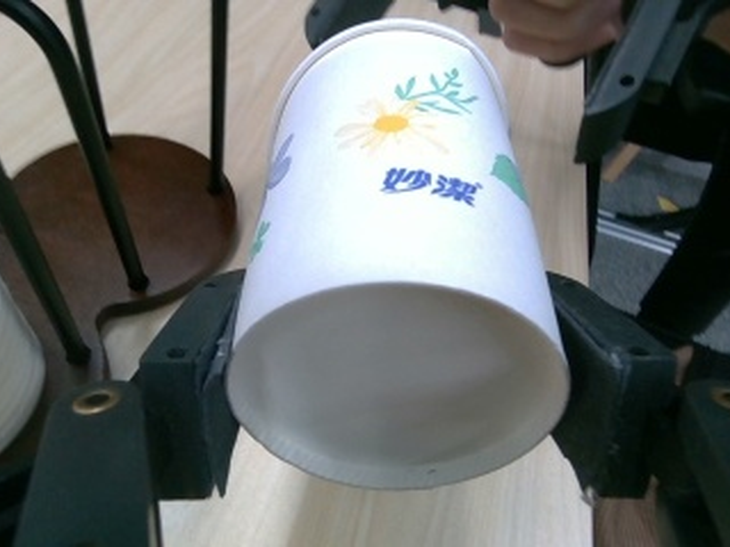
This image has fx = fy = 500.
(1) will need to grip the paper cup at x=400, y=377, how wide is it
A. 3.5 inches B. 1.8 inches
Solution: B.
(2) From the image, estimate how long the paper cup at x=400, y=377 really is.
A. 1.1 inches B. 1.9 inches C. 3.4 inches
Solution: C.
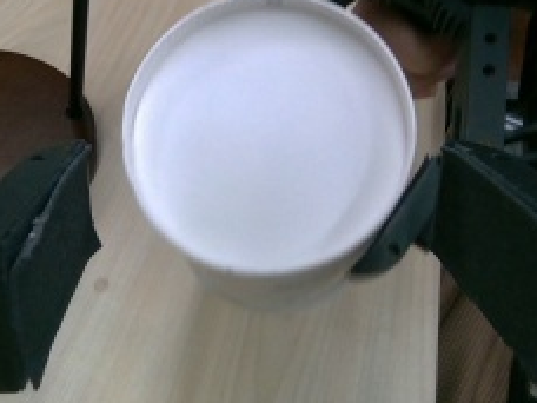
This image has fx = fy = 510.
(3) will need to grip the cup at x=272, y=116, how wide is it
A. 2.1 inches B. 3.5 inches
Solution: A.
